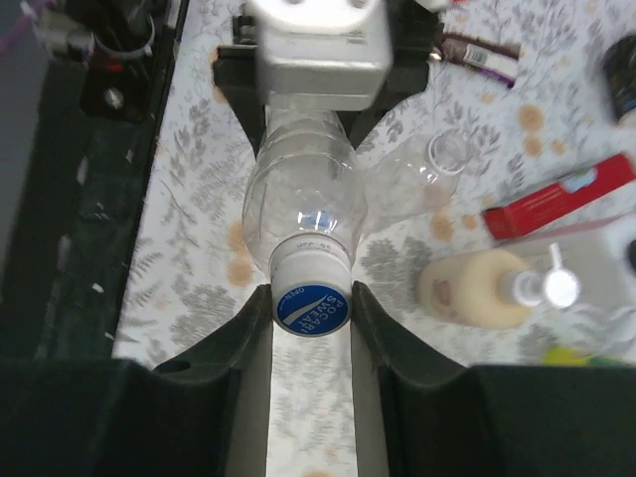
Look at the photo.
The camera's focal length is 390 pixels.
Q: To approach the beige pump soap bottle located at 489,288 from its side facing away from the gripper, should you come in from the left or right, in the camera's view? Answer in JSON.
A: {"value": "right"}
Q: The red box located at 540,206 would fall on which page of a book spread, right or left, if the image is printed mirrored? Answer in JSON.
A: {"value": "left"}
